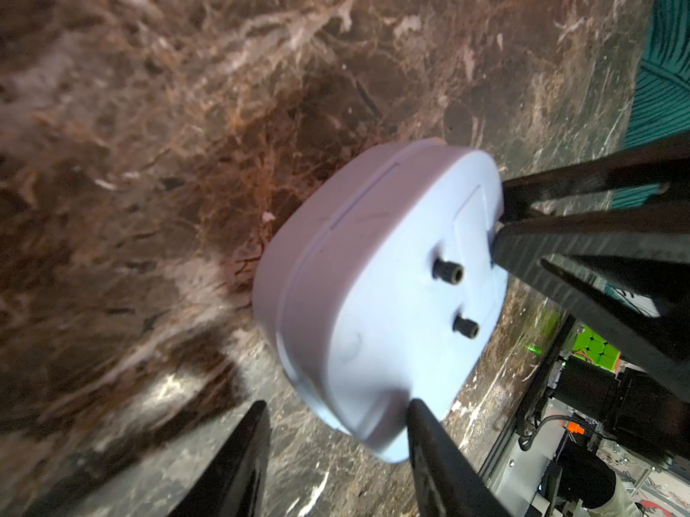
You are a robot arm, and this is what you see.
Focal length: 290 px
depth order the surface at (44, 404) vs the surface at (478, 413) - farther: surface at (478, 413)
the surface at (319, 279) distance from viewpoint (mm): 71
the surface at (478, 413)–the surface at (187, 43) distance (mm): 333
the surface at (187, 43) z distance from camera (mm): 66
range the surface at (128, 62) to the surface at (319, 279) (mm): 61
d(the surface at (44, 404), the surface at (47, 264)) (mm): 31
farther from camera (the surface at (47, 264) vs the surface at (398, 479)): surface at (398, 479)
